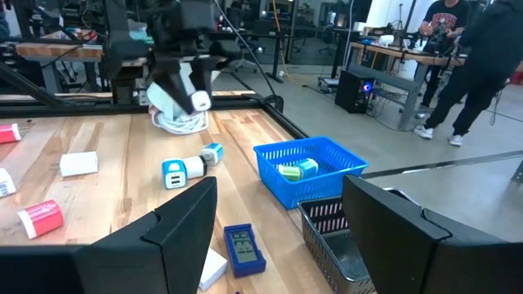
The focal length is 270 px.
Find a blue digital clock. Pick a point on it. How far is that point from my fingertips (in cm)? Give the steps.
Where the fingertips would meet: pixel (286, 192), depth: about 10.9 cm
Blue digital clock: pixel (248, 260), depth: about 29.3 cm
Forward = object depth - fingertip depth = 29.3 - 10.9 = 18.4 cm
Right of the fingertips: about -2.4 cm
Down from the fingertips: about 10.8 cm
Total distance = sqrt(forward^2 + right^2 + down^2) = sqrt(18.4^2 + (-2.4)^2 + 10.8^2) = 21.5 cm
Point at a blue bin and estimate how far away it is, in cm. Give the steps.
Position in the image: (338, 162)
Edges: (261, 179), (363, 160)
Span in pixels = sqrt((363 - 261)^2 + (179 - 160)^2) = 104 px
Actual span: about 16.5 cm
Depth = focal length * actual span / span in pixels = 270 * 16.5 / 104 = 42.8 cm
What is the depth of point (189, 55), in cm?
37.2
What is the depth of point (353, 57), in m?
3.65
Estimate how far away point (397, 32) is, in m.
3.15
